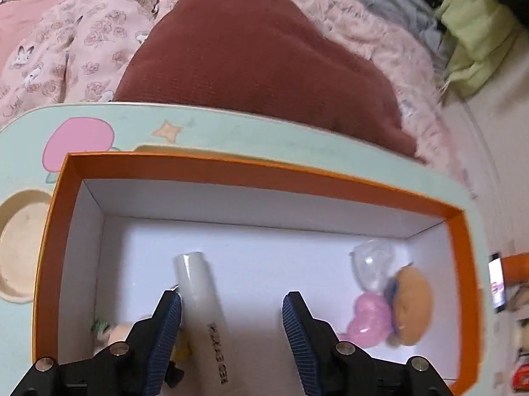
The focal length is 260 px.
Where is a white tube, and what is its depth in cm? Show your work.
Position in the image: (208, 330)
Edge pixels: (188, 335), (227, 326)
Size in the image = √((227 - 188)² + (335 - 326)²) = 40 px
True size ≈ 2.0 cm
Distance = focal length × true size / size in the image = 260 × 2.0 / 40 = 13.0 cm
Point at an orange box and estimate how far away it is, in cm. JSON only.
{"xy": [256, 168], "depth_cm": 10.7}
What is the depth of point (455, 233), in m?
0.139
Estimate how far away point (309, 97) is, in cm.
19.1
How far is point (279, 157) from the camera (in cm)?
19.3
